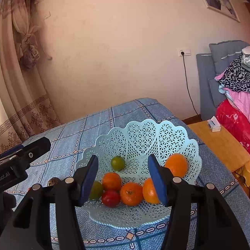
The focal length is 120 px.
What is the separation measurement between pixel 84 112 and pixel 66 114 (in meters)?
0.219

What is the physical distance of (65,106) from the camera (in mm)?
1146

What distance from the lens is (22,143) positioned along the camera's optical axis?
1.715 ft

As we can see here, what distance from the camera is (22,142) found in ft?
1.910

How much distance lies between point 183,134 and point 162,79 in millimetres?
1112

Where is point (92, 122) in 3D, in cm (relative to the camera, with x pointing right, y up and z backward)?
(-13.4, 1.0, -48.3)

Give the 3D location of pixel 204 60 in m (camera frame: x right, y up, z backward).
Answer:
(0.912, 0.741, -0.975)

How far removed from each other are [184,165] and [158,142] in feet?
0.325

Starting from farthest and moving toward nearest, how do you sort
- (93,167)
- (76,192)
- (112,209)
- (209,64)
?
(209,64) → (112,209) → (93,167) → (76,192)

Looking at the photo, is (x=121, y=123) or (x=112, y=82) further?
(x=112, y=82)

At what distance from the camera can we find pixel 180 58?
1.046m

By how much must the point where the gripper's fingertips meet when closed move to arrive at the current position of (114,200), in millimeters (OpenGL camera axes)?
(-13, -73, -22)

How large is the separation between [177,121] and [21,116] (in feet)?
3.100

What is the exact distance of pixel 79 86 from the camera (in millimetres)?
1071

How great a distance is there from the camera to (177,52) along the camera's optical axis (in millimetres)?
1009

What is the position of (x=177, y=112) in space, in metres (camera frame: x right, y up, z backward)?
(0.652, 0.150, -1.355)

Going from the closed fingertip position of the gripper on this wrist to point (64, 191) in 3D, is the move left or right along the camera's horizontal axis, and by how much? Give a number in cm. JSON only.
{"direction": "left", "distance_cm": 3.8}

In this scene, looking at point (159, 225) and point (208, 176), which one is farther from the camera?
point (208, 176)

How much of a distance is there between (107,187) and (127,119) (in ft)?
0.820

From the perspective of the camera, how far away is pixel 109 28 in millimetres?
842

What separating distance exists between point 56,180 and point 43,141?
0.173 m

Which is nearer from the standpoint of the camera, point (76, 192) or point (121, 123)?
point (76, 192)

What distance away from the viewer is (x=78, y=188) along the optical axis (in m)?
0.070

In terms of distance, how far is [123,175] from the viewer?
0.220 m

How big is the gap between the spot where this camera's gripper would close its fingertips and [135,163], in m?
0.117

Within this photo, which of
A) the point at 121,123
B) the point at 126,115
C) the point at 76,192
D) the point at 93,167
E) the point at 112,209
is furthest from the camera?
the point at 126,115

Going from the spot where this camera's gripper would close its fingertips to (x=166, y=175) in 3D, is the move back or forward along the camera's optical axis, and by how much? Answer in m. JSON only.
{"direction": "back", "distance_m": 0.046}
